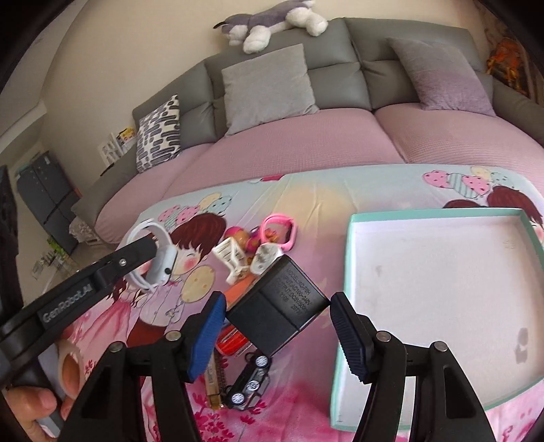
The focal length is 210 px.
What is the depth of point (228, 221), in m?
0.366
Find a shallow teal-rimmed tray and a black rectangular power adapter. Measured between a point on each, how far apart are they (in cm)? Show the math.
Shallow teal-rimmed tray: pixel (430, 306), depth ≈ 16.3 cm
Black rectangular power adapter: pixel (277, 308), depth ≈ 11.4 cm
Difference in the image plane ≈ 16.0 cm
Depth difference = 16.3 − 11.4 = 4.9 cm
Distance = √(difference in the image plane² + depth difference²) = √(16.0² + 4.9²) = 16.7 cm
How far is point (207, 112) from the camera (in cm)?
94.8
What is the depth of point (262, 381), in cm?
16.2
